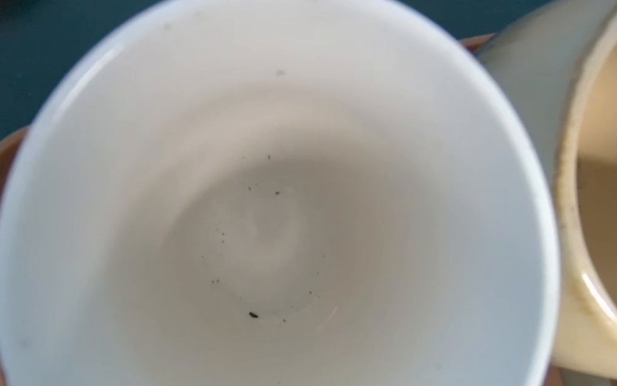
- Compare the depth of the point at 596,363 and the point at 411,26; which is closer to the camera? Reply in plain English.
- The point at 411,26 is closer to the camera.
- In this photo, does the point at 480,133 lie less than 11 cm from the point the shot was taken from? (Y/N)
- Y
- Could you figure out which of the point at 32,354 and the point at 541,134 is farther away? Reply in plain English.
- My answer is the point at 541,134.
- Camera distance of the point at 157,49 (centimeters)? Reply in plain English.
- The depth is 5.8 cm.
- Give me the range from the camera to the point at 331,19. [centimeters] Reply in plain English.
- Estimated at 6.0 cm.
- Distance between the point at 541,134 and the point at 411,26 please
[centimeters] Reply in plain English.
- It comes to 4.5 cm.
